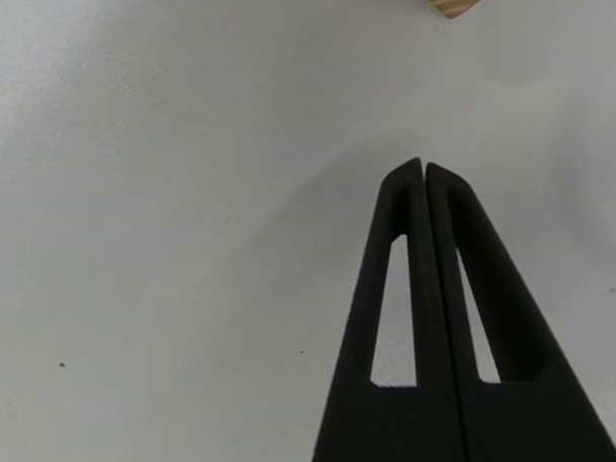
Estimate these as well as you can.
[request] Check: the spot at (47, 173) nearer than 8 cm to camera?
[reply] no
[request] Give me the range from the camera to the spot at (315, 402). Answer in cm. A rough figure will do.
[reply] about 21 cm
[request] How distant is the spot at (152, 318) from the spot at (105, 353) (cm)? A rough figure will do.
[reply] about 2 cm
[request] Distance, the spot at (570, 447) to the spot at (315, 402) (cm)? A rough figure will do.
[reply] about 14 cm
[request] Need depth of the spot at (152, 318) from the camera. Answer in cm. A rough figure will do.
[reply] about 19 cm
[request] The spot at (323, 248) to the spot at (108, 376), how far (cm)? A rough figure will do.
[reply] about 9 cm
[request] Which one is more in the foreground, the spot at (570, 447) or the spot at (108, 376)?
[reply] the spot at (570, 447)
